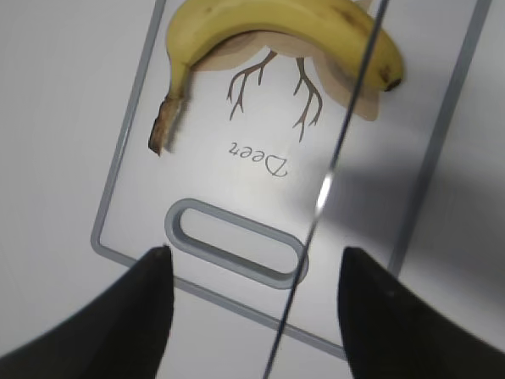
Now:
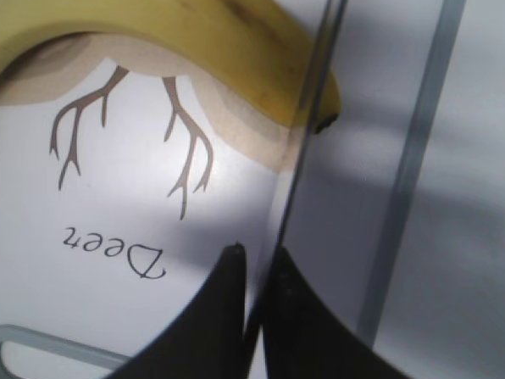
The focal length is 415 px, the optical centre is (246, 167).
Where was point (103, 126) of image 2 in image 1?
[259, 85]
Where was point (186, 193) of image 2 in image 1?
[304, 126]
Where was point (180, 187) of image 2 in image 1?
[301, 122]
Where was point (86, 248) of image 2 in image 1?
[241, 156]
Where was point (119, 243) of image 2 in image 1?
[261, 154]
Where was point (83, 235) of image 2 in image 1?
[241, 147]
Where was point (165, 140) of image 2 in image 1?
[294, 94]
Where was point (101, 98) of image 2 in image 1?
[259, 69]
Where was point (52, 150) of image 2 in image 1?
[228, 97]
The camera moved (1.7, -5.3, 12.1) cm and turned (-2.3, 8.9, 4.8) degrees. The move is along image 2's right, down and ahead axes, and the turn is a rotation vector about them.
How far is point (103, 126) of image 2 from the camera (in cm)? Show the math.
Match in image 1: (259, 85)
Lens distortion: small
Without the rotation = (259, 85) rotated by (2.3, -8.9, -4.8) degrees = (186, 69)
Shift in x = 186 - 103 = 83 px
Pixels from centre = 186 - 246 = -60 px
Depth = (focal length × move right - pixels from centre × move ahead) / shift = (415 × 1.7 - (-60) × 12.1) / 83 = (705.5 - (-726)) / 83 = 1431.5 / 83 = 17.2 cm
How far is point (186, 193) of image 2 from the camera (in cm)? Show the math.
Match in image 1: (304, 126)
Lens distortion: small
Without the rotation = (304, 126) rotated by (2.3, -8.9, -4.8) degrees = (235, 108)
Shift in y = 108 - 193 = -85 px
Pixels from centre = 108 - 167 = -59 px
Depth = (focal length × move down - pixels from centre × move ahead) / shift = (415 × (-5.3) - (-59) × 12.1) / (-85) = (-2199.5 - (-713.9)) / (-85) = -1485.6 / (-85) = 17.5 cm
